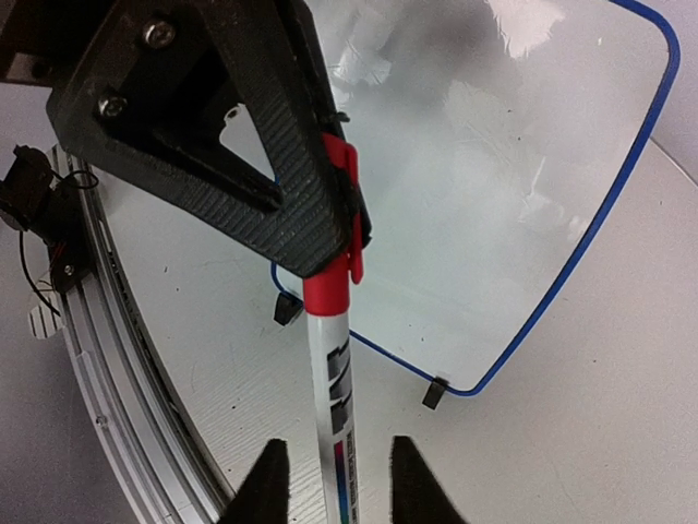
- Which is farther from the tips of the gripper's fingers, the marker at pixel (336, 405) or the board at pixel (513, 197)?
- the board
- To get to the red cap at pixel (328, 293) in this view, which way must the board at pixel (513, 197) slide, left or right?
- left
- If the gripper picked up the board at pixel (513, 197), would it bring it closer to the camera or farther from the camera to place it at the red cap at pixel (328, 293)?
- closer
- For the board at pixel (513, 197) to reach the red cap at pixel (328, 293), which vertical direction in the image does it need to move?
- down
